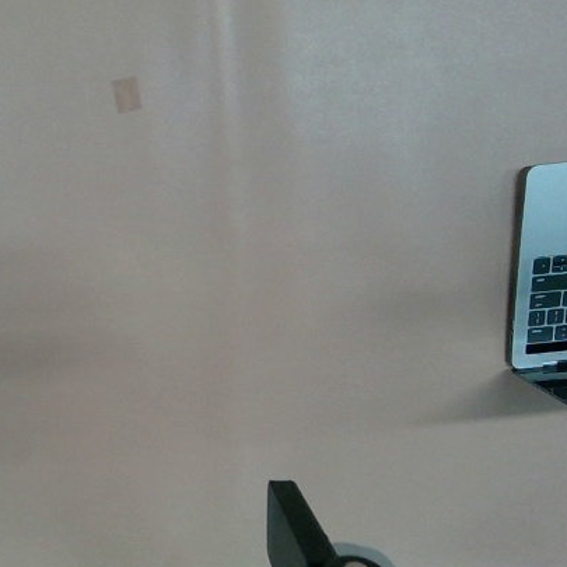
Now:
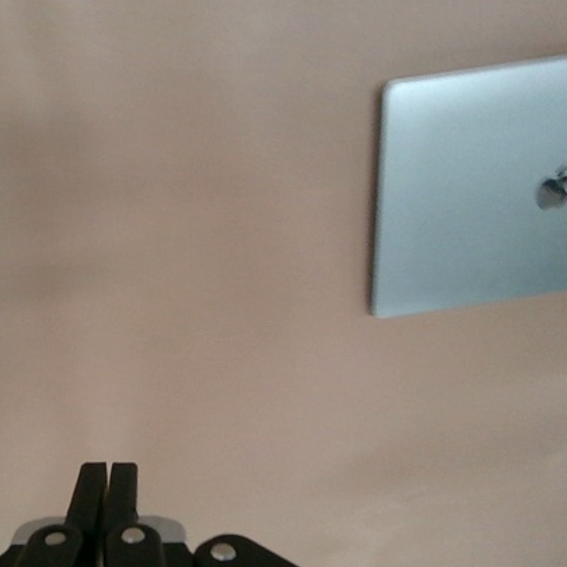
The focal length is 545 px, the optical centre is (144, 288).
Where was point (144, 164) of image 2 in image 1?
[327, 216]
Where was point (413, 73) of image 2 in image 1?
[552, 153]
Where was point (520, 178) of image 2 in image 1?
out of view
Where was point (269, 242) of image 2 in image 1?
[423, 289]
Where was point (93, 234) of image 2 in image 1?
[277, 272]
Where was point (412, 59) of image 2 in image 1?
[551, 142]
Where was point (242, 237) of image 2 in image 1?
[401, 282]
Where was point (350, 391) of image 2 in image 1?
[489, 436]
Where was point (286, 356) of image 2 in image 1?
[431, 396]
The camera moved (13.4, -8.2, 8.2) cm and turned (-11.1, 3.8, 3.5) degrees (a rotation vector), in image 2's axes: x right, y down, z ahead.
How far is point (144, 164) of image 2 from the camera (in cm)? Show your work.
Same point in image 1: (327, 216)
Lens distortion: small
With the camera's turn undone = (327, 216) rotated by (11.1, -3.8, -3.5) degrees = (287, 96)
Parallax in x = 287 - 144 = 143 px
Pixels from centre = 287 - 144 = 143 px
Depth = (focal length * move right - pixels from centre * move ahead) / parallax = (545 * 13.4 - 143 * 8.2) / 143 = (7303 - 1172.6) / 143 = 6130.4 / 143 = 42.9 cm
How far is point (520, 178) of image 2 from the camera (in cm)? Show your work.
Same point in image 1: out of view, so can't triangulate
Estimated depth ≈ 46.0 cm
